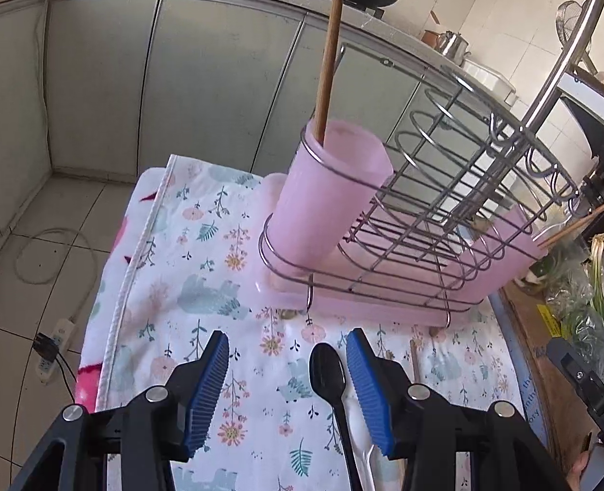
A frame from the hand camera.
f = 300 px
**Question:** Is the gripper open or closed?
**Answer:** The gripper is open.

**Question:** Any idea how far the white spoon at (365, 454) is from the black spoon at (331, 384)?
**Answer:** distance from the white spoon at (365, 454) to the black spoon at (331, 384) is roughly 7.3 centimetres

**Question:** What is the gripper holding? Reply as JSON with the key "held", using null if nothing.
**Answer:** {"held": null}

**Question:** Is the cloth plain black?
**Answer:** No, the cloth is white with a floral and animal pattern.

